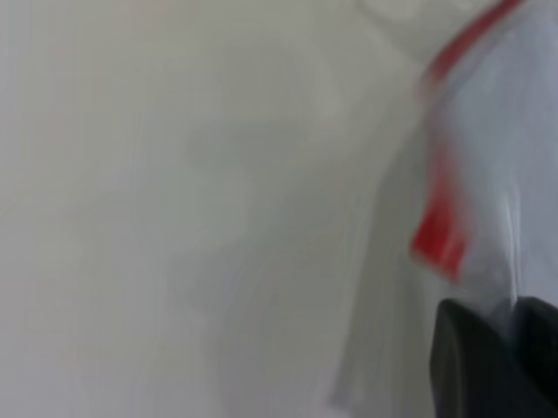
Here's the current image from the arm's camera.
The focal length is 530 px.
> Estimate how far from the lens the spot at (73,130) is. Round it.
Approx. 13 in.
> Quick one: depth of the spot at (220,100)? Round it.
Approx. 14 in.
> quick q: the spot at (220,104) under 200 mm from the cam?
Nope.
